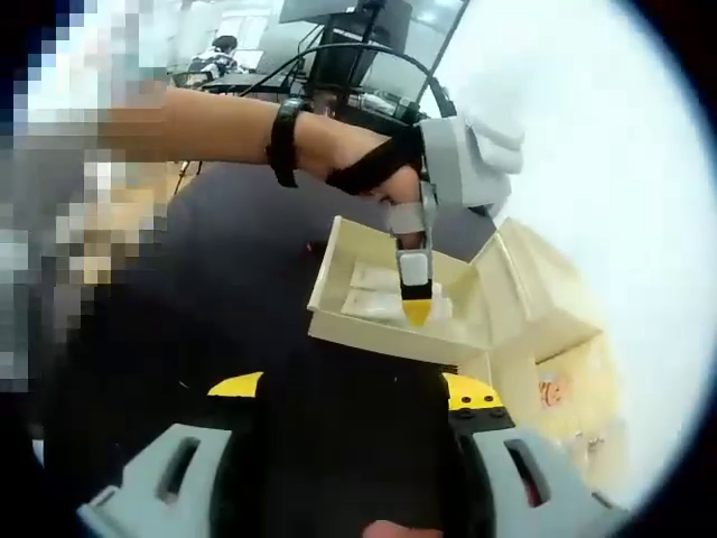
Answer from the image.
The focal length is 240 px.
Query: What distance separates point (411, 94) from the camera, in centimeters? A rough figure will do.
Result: 183 centimeters
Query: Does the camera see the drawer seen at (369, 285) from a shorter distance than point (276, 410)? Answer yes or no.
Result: no
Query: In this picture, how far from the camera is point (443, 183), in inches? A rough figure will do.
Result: 5 inches
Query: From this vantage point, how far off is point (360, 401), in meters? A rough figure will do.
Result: 0.20 meters
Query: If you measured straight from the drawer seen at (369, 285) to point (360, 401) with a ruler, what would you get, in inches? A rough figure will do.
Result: 5 inches
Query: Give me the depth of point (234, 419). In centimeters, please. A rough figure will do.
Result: 6 centimeters
